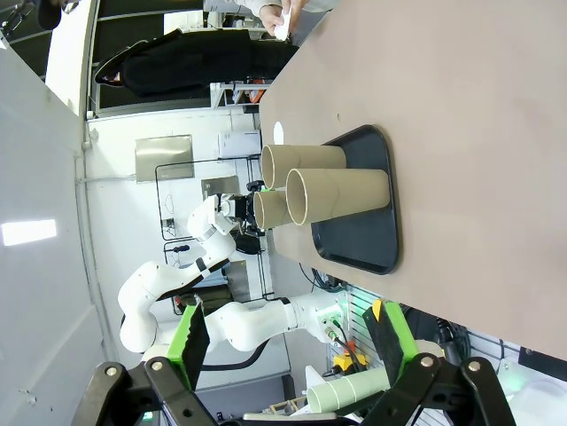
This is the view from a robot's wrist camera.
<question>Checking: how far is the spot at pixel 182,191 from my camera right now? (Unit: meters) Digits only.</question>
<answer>4.16</answer>
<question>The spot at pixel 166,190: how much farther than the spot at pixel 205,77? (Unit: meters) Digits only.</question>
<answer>1.83</answer>
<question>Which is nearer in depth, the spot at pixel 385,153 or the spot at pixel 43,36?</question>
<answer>spot at pixel 385,153</answer>
